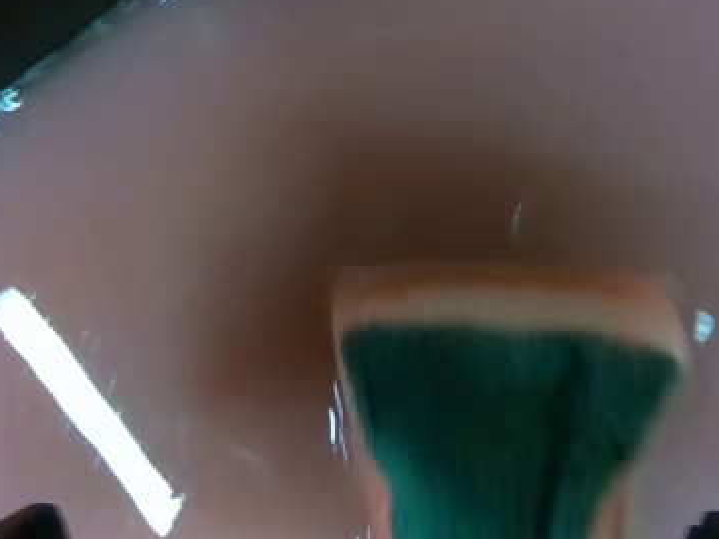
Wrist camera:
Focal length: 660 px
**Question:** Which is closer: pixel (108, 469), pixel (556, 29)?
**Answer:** pixel (556, 29)

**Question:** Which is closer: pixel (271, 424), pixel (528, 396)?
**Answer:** pixel (528, 396)

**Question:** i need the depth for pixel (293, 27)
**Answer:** 10.6 cm

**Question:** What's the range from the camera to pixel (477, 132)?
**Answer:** 10.9 cm

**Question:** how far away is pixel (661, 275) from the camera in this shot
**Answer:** 11.2 cm

